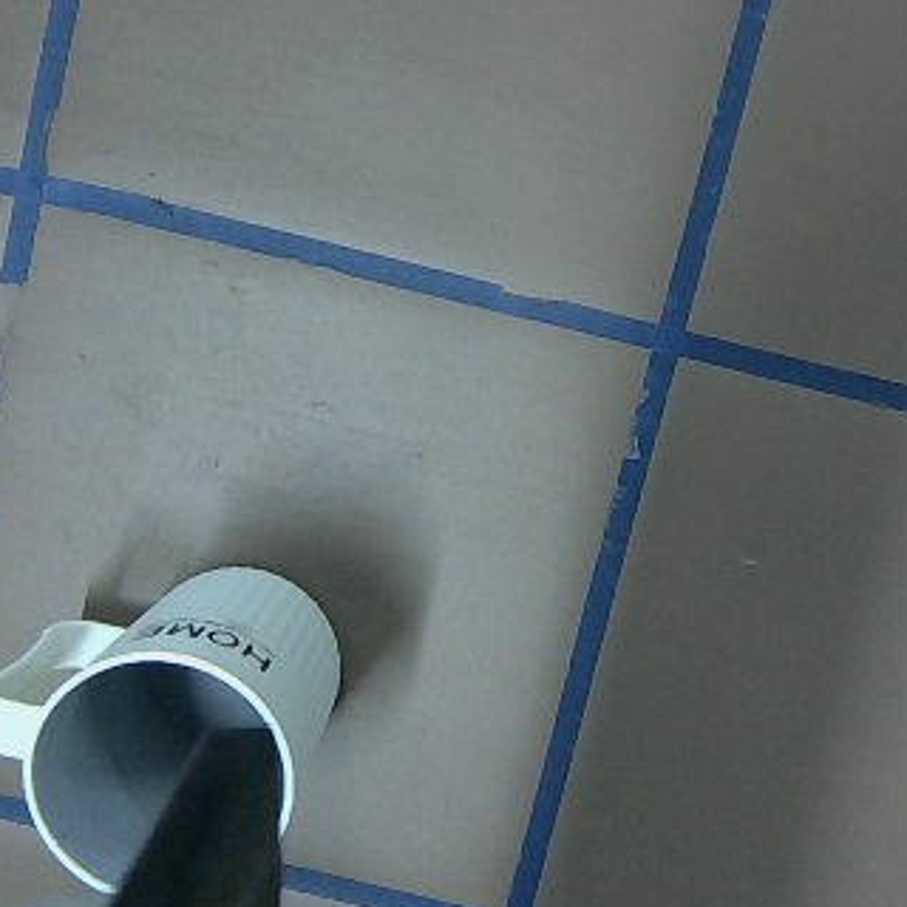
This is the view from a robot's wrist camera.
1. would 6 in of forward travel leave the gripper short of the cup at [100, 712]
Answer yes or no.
Yes
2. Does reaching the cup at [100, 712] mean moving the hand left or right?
In this image, the cup at [100, 712] sits on the gripper's left.
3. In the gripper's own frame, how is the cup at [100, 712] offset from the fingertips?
The TCP reaches the cup at [100, 712] after a tool-frame translation of 6.9 in left, 4.7 in down and 11.0 in forward.
